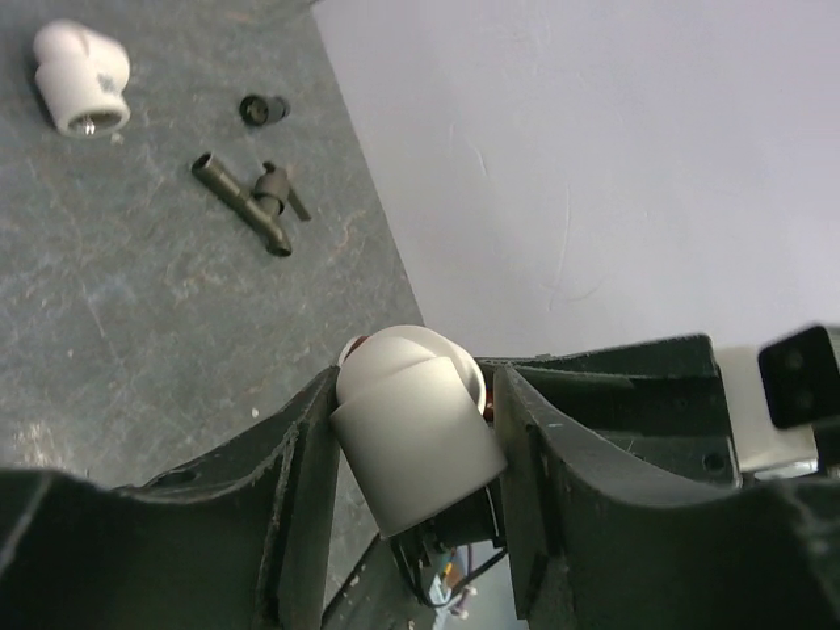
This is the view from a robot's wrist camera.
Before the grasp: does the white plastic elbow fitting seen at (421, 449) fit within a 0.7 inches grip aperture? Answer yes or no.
no
